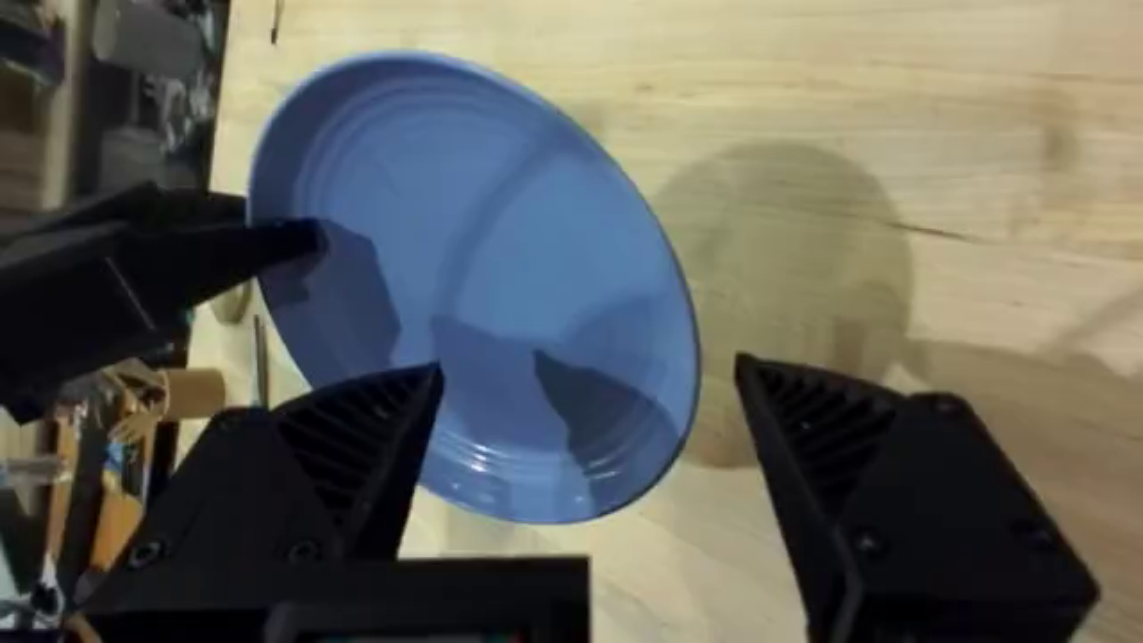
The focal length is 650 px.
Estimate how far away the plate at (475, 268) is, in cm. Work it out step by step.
Actual size ≈ 16.5 cm
Edges: (280, 105), (672, 460)
Apparent size = √((672 - 280)² + (460 - 105)²) = 529 px
Depth = focal length · actual size / apparent size = 650 · 16.5 / 529 = 20.3 cm
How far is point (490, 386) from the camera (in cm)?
24.3
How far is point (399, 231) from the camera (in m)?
0.23
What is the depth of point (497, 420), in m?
0.25
